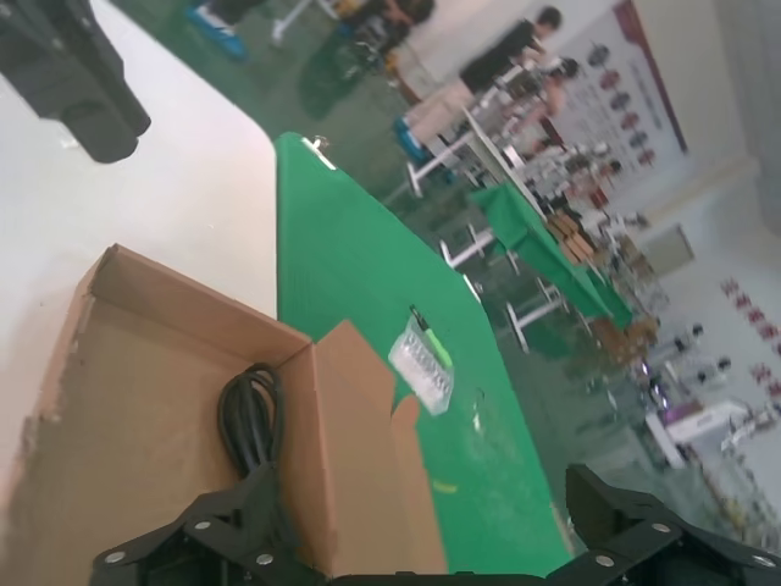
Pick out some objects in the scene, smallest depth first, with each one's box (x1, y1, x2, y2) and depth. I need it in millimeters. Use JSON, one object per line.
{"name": "cardboard box", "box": [0, 247, 447, 586], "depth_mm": 304}
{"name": "black coiled cable", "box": [218, 364, 283, 477], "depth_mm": 358}
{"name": "clear plastic package", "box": [389, 317, 454, 416], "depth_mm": 655}
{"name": "green marker pen", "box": [410, 305, 454, 370], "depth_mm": 732}

